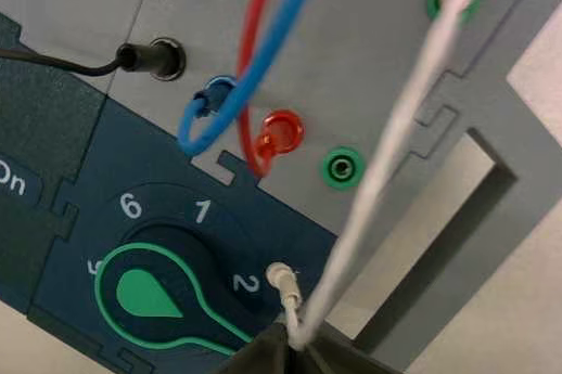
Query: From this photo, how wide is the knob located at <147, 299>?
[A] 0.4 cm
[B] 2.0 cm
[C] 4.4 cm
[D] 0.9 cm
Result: C
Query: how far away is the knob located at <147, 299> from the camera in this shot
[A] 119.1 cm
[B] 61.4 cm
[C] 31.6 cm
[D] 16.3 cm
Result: D
